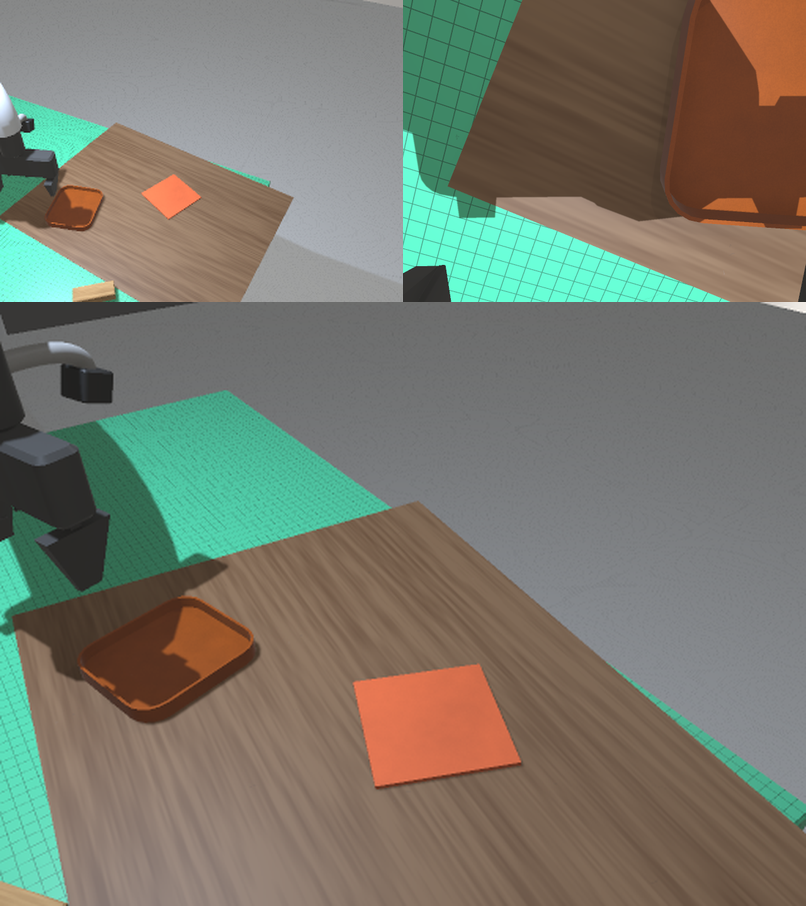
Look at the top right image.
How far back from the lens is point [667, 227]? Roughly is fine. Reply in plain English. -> Point [667, 227] sits 20 centimeters from the camera.
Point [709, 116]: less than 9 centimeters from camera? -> Nope.
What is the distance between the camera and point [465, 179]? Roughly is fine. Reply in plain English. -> The image puts point [465, 179] at a depth of 19 centimeters.
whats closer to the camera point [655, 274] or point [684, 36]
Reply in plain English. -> The nearer to the camera, of point [655, 274] and point [684, 36], is point [684, 36].
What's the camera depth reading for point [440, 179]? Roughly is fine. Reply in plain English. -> Point [440, 179] is at a depth of 19 centimeters.
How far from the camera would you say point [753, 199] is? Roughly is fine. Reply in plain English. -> By my estimate, point [753, 199] is 20 centimeters from the camera.
